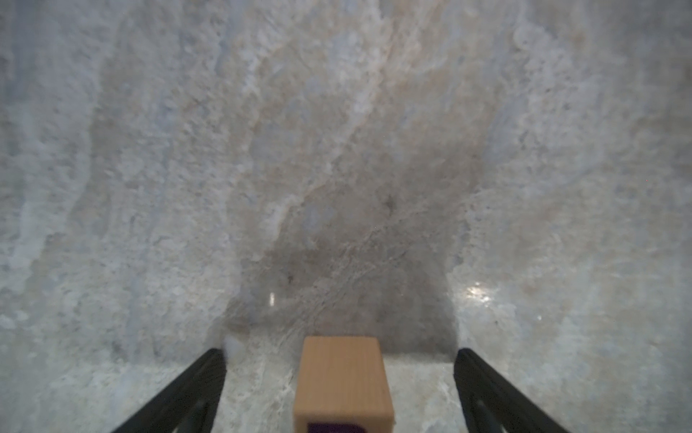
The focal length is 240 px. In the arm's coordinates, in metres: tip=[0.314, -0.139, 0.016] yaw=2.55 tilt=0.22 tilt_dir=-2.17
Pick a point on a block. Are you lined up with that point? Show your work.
Block: pixel (342, 391)
Spot straight below the gripper: (341, 357)
Error right in the picture ≈ 0.001 m
Error up in the picture ≈ 0.006 m (measured parallel to the ground, though from here the point appears below the landing spot)
Picture right, in the arm's axes = (cos(yaw), sin(yaw)) = (cos(2.55), sin(2.55)) = (-0.830, 0.558)
Picture up, in the arm's axes = (-sin(yaw), cos(yaw)) = (-0.558, -0.830)
Move = error right · picture right + error up · picture up = 0.001 · (-0.830, 0.558) + 0.006 · (-0.558, -0.830) = (-0.004, -0.004) m
Target = tip + move = (0.314, -0.139) + (-0.004, -0.004) = (0.310, -0.143) m
Length of the move = √((-0.004)² + (-0.004)²) = 0.006 m
Lined up (within 0.02 m)? 0.006 < 0.02, so yes
